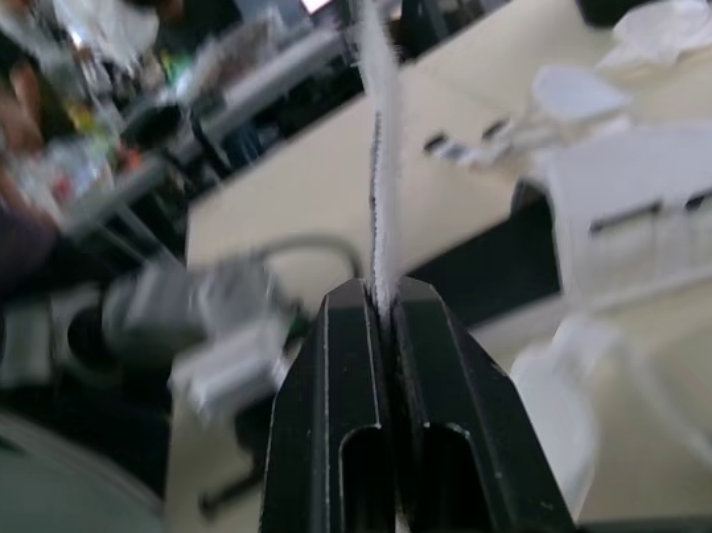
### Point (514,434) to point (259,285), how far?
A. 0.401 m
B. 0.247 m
B

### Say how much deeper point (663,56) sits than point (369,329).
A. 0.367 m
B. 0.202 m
A

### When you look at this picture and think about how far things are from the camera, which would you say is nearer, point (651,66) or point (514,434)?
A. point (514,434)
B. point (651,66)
A

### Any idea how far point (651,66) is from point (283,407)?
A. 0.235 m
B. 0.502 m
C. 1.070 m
B

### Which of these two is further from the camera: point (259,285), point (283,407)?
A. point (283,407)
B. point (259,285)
B

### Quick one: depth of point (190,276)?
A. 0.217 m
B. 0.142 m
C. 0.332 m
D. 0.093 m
C

